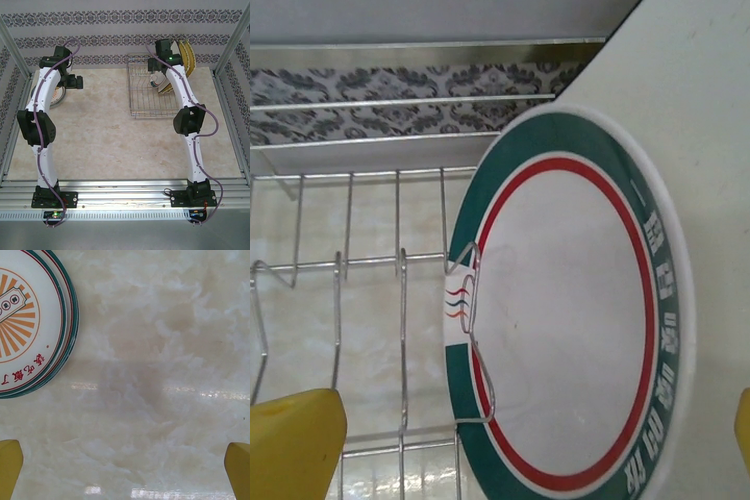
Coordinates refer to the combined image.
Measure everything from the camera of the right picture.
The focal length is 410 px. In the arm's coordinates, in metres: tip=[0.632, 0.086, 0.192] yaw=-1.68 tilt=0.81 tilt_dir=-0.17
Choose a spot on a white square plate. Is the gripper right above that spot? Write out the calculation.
White square plate: at (564, 323)
Going straight down, the gripper lands at: (525, 409)
Offset right in the picture ~ 0.015 m
Offset up in the picture ~ 0.033 m
Picture right, in the arm's axes = (cos(yaw), sin(yaw)) = (cos(-1.68), sin(-1.68)) = (-0.109, -0.994)
Picture up, in the arm's axes = (-sin(yaw), cos(yaw)) = (0.994, -0.109)
Move = offset right * picture right + offset up * picture up = 0.015 * (-0.109, -0.994) + 0.033 * (0.994, -0.109) = (0.031, -0.019) m
Goal = tip + move = (0.632, 0.086) + (0.031, -0.019) = (0.663, 0.067) m
Distance to move = sqrt(0.031**2 + (-0.019)**2) = 0.036 m
Lined up (within 0.02 m)? 0.036 >= 0.02, so no
